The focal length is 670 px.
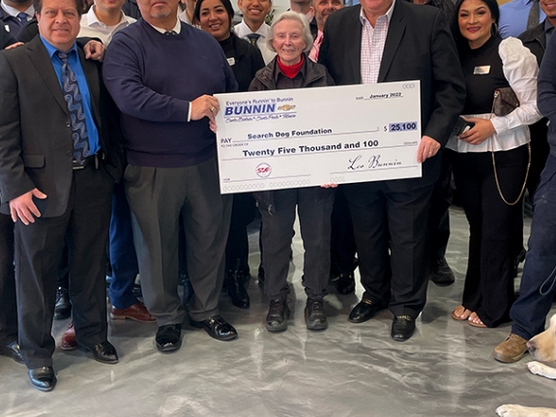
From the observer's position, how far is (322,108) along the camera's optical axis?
3.10 meters

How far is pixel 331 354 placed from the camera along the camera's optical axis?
3.16 meters

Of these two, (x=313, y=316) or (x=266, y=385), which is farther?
(x=313, y=316)

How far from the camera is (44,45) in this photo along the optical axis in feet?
9.12

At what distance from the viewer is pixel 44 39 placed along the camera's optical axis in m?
2.79

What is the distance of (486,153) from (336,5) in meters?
1.84

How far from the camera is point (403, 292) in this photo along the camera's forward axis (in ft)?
11.0

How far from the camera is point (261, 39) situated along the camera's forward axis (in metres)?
4.13

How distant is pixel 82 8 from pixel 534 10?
2724mm

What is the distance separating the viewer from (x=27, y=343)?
2.94 meters

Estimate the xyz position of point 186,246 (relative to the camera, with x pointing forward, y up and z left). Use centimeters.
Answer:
(348, -20, 48)

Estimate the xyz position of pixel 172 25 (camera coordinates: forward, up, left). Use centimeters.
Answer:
(301, 83, 48)

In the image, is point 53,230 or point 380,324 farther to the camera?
point 380,324

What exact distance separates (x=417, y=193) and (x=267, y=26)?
171 centimetres

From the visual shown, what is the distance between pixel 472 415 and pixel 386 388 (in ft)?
1.24

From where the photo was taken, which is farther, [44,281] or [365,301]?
[365,301]

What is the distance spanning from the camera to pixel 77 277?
10.1 ft

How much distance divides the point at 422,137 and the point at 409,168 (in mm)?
158

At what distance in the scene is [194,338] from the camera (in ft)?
11.1

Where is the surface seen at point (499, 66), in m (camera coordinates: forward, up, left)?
(3.09, 0.67, -1.05)

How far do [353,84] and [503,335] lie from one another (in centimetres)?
146
